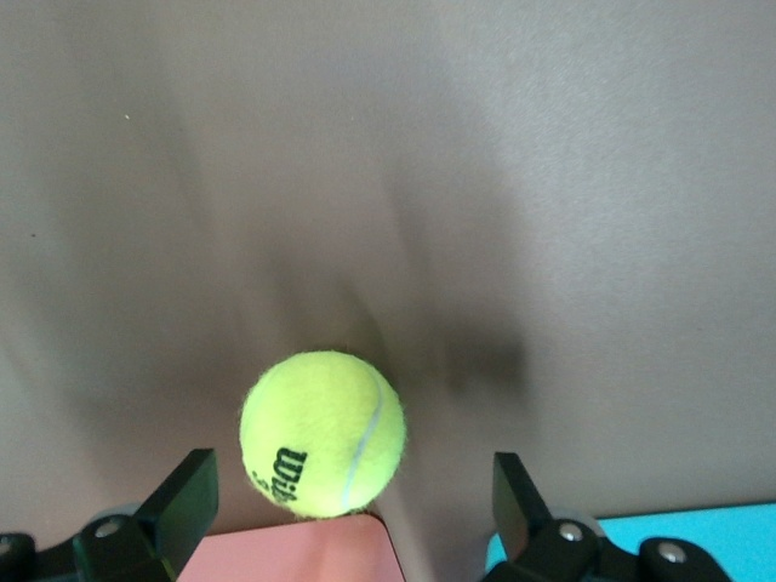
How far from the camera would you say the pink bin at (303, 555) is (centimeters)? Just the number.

21.4

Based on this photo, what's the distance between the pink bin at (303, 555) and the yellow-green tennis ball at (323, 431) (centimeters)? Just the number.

8.8

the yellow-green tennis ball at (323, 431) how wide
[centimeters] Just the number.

6.5

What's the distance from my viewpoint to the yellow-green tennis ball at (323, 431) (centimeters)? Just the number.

16.7

